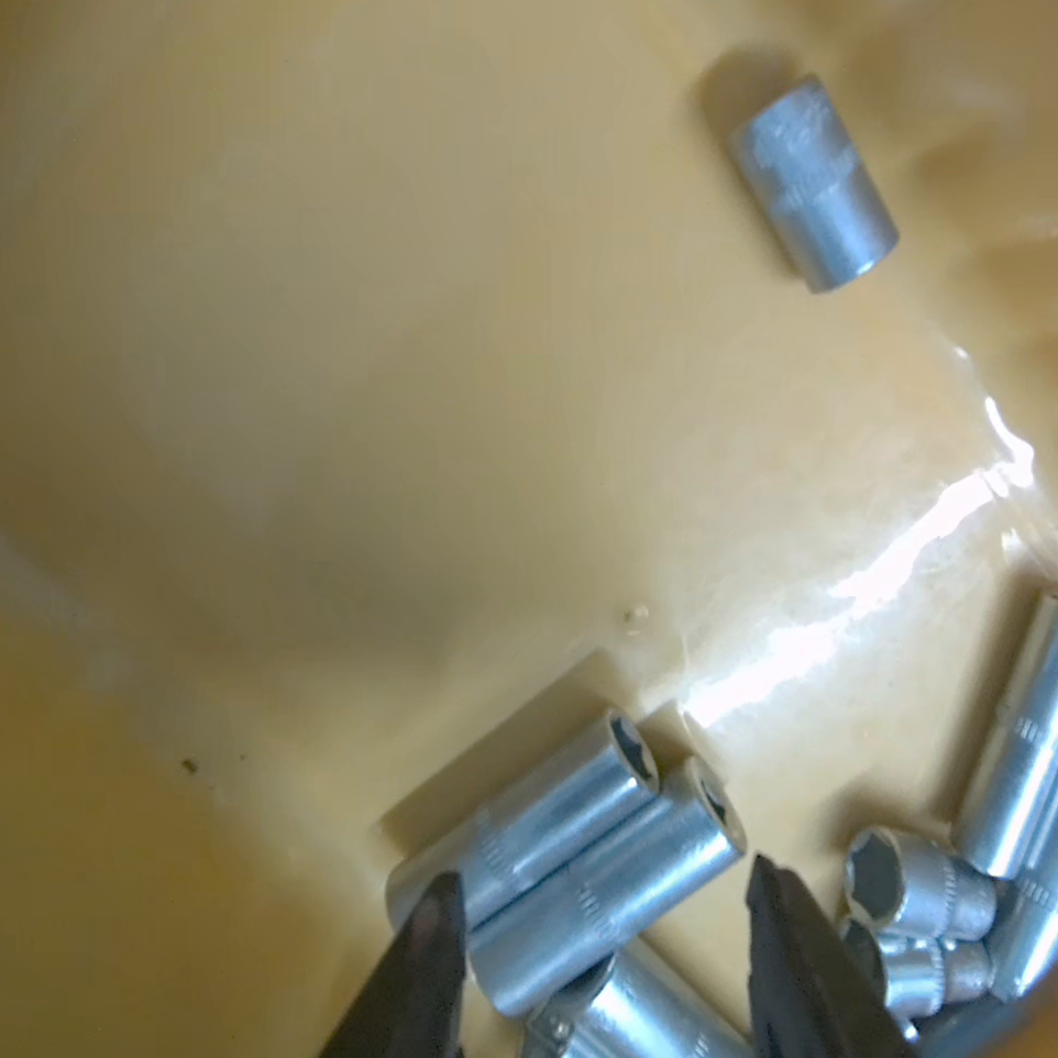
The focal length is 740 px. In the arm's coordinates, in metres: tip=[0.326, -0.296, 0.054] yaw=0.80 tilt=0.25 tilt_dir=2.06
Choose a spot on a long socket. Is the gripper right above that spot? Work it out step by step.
Long socket: at (585, 904)
Where the gripper would land: (602, 799)
Gap right in the image ≈ -0.002 m
Gap up in the image ≈ -0.018 m
Image right, in the arm's axes = (cos(yaw), sin(yaw)) = (cos(0.80), sin(0.80)) = (0.697, 0.717)
Image up, in the arm's axes = (-sin(yaw), cos(yaw)) = (-0.717, 0.697)
Move = gap right * image right + gap up * image up = -0.002 * (0.697, 0.717) + (-0.018) * (-0.717, 0.697) = (0.012, -0.014) m
Target = tip + move = (0.326, -0.296) + (0.012, -0.014) = (0.338, -0.310) m
Length of the move = sqrt(0.012^2 + (-0.014)^2) = 0.018 m
Lined up (within 0.02 m)? 0.018 < 0.02, so yes
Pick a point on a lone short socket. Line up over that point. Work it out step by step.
Lone short socket: at (814, 189)
Where the gripper would land: (602, 799)
Gap right in the image ≈ 0.029 m
Gap up in the image ≈ 0.084 m
Image right, in the arm's axes = (cos(yaw), sin(yaw)) = (cos(0.80), sin(0.80)) = (0.697, 0.717)
Image up, in the arm's axes = (-sin(yaw), cos(yaw)) = (-0.717, 0.697)
Move = gap right * image right + gap up * image up = 0.029 * (0.697, 0.717) + 0.084 * (-0.717, 0.697) = (-0.040, 0.079) m
Target = tip + move = (0.326, -0.296) + (-0.040, 0.079) = (0.286, -0.217) m
Length of the move = sqrt((-0.040)^2 + 0.079^2) = 0.089 m
Already lined up (within 0.02 m)? 0.089 >= 0.02, so no
